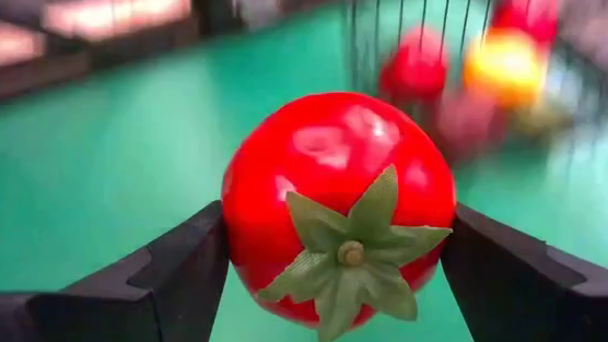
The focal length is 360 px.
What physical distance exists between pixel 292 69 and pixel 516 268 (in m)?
0.365

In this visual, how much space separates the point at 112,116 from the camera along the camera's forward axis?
38.7 cm

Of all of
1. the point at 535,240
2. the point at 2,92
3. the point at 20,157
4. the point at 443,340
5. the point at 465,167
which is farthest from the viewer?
the point at 2,92

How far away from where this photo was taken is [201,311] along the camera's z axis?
0.270 feet

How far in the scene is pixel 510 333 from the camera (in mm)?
77

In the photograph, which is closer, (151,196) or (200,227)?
(200,227)

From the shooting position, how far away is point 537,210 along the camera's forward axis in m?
0.303

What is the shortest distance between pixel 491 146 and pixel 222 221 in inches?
12.45

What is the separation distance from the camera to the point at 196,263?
77 millimetres

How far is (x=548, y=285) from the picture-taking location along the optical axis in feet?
0.216

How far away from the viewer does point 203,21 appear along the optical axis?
0.441m

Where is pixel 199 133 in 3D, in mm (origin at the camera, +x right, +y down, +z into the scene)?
(-108, -39, 368)

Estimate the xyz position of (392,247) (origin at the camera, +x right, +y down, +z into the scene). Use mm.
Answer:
(21, 18, 83)

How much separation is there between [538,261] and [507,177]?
0.942 feet

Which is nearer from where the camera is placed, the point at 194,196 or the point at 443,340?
the point at 443,340

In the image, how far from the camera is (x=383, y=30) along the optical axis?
1.414ft

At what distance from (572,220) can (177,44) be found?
45.8cm

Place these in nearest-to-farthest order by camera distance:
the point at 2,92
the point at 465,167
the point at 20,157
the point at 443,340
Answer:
the point at 443,340 → the point at 465,167 → the point at 20,157 → the point at 2,92

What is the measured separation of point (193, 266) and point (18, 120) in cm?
43.7

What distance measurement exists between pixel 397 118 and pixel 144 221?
28.9 centimetres

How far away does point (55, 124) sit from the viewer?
1.265ft

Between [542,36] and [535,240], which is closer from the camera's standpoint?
[535,240]

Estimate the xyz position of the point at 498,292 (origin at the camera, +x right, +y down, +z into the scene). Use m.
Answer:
(0.044, 0.028, 0.081)
